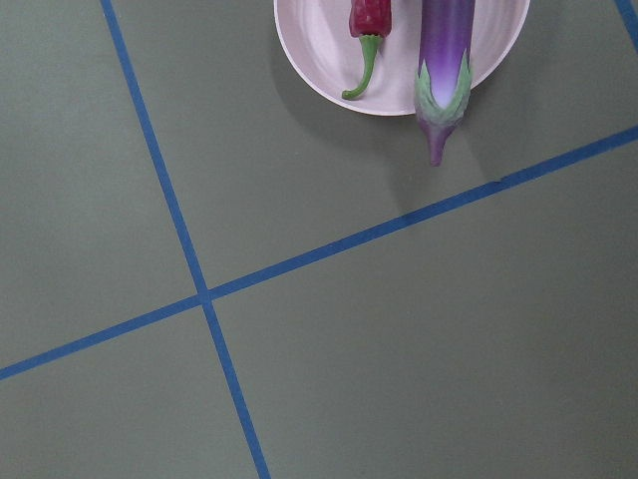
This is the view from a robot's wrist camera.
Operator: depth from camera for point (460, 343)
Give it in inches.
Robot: 14.7 in
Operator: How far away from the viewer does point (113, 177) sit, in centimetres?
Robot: 44.0 cm
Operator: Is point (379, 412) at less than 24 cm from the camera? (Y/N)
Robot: N
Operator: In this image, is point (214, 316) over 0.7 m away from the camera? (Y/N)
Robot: N
